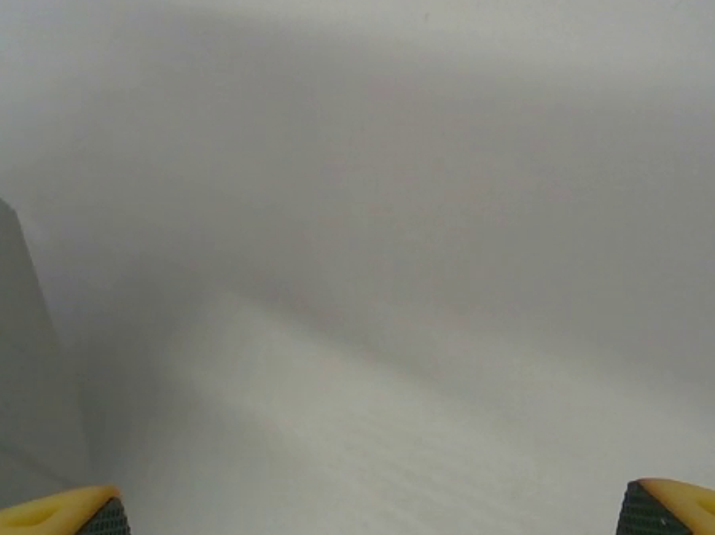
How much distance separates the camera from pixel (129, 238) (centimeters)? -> 31
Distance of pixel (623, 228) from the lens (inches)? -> 8
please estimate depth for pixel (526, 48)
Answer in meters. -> 0.23
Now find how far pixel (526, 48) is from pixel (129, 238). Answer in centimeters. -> 20
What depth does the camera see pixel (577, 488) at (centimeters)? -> 18
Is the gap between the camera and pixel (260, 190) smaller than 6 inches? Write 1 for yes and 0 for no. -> 0
